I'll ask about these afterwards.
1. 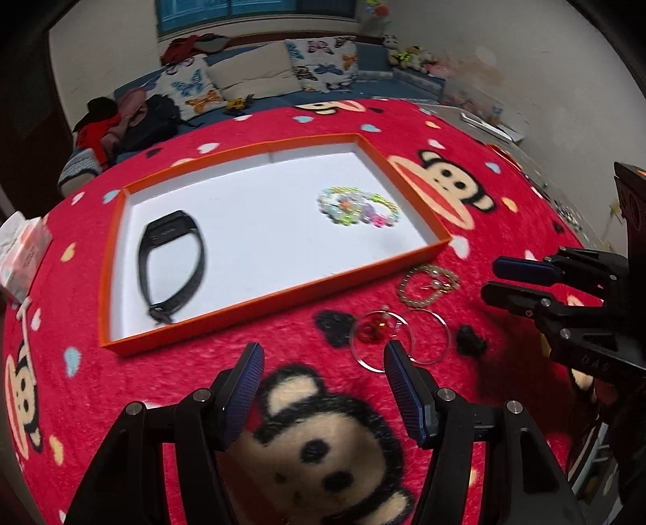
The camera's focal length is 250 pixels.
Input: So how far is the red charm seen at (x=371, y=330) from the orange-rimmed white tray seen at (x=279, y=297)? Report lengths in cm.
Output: 7.4 cm
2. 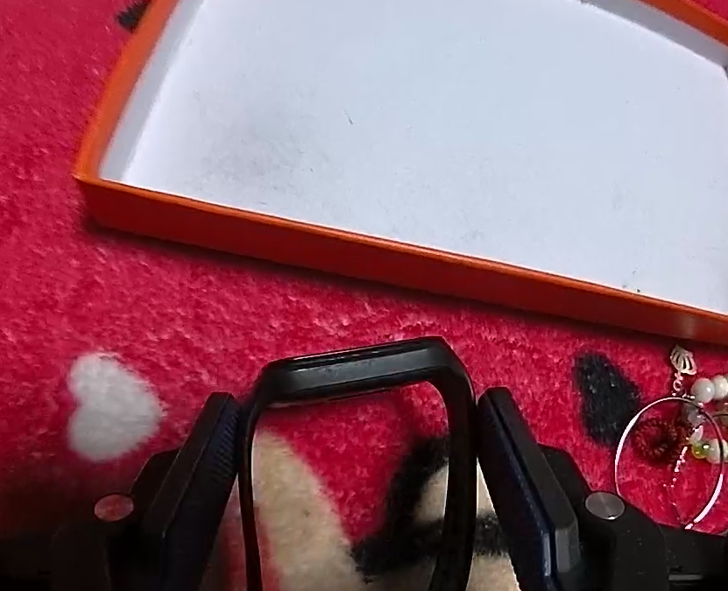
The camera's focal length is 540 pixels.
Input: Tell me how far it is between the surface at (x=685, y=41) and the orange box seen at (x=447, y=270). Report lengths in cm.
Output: 24.3 cm
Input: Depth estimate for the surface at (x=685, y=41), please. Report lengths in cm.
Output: 25.3 cm
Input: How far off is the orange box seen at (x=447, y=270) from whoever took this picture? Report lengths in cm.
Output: 15.0 cm
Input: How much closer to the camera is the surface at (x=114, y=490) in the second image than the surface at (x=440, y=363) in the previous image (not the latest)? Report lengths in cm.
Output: 3.8 cm
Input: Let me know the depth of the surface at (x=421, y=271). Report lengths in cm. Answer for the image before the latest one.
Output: 21.6 cm
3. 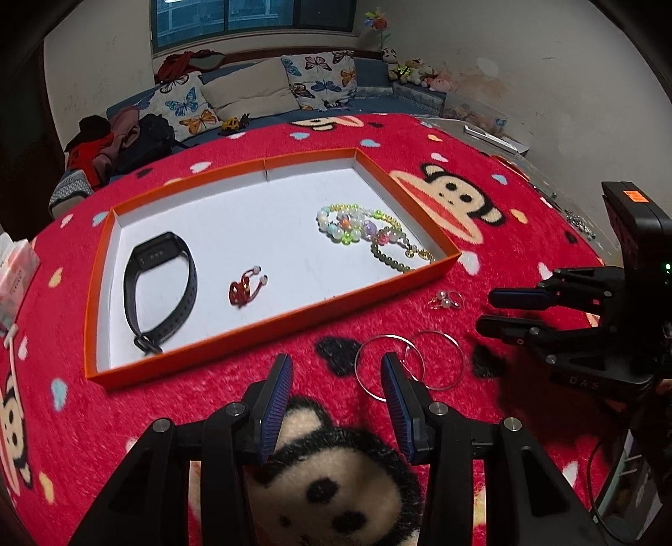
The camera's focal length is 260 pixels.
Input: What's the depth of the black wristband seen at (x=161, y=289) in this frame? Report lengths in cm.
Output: 17.9 cm
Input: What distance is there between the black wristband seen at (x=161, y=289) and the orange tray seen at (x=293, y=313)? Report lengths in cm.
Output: 12.4 cm
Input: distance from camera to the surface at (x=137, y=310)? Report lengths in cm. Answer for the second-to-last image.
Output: 15.3 cm
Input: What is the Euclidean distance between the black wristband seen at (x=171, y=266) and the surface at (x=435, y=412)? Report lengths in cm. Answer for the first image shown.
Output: 22.1 cm
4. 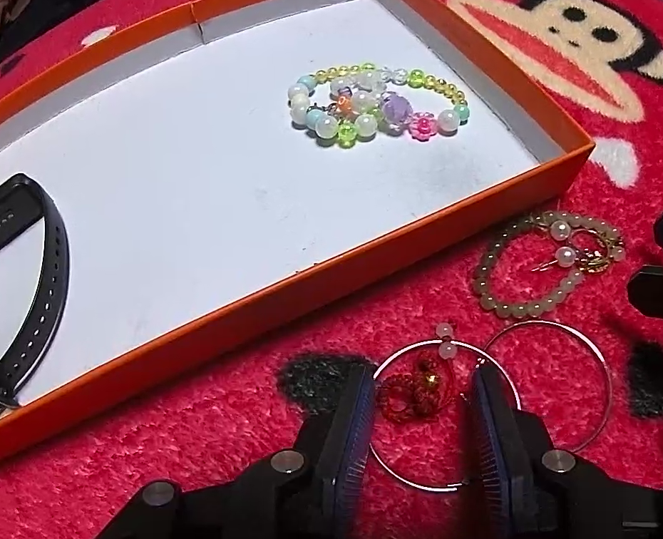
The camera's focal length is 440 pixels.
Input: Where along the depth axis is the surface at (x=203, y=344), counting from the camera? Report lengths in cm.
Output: 12.9 cm
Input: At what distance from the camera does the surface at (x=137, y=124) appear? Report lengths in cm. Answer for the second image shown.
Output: 16.6 cm
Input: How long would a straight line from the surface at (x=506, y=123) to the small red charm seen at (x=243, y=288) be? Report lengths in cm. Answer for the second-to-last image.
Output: 213.5 cm
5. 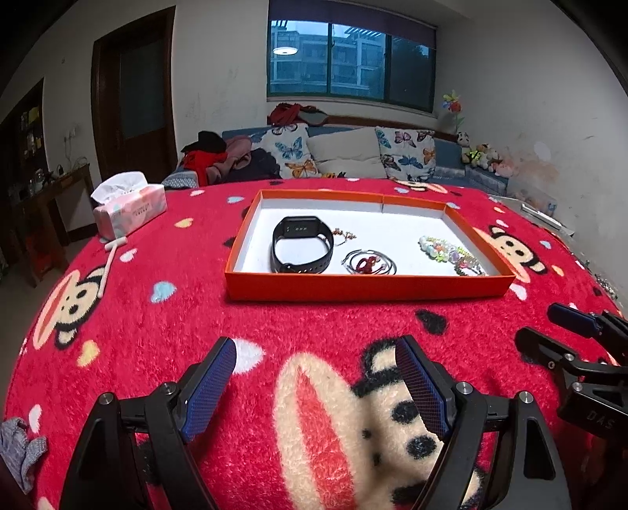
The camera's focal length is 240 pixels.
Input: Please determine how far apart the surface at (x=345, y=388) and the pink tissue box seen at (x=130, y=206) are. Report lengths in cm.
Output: 39.0 cm
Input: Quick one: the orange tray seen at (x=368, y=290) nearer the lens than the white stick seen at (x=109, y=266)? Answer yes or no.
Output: yes
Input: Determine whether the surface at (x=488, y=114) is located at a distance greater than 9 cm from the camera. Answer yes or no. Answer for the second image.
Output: yes
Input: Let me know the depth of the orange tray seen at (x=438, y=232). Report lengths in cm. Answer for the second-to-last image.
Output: 13.7 cm
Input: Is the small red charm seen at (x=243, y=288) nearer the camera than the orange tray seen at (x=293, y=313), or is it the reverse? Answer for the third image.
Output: the orange tray
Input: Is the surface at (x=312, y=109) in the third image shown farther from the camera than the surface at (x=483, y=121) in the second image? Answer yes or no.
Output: yes
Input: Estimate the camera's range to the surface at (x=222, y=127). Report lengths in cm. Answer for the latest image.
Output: 162.2 cm
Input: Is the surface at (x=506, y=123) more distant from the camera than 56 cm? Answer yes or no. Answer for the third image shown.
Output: yes
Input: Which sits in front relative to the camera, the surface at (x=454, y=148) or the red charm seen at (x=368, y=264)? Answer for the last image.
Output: the red charm seen at (x=368, y=264)
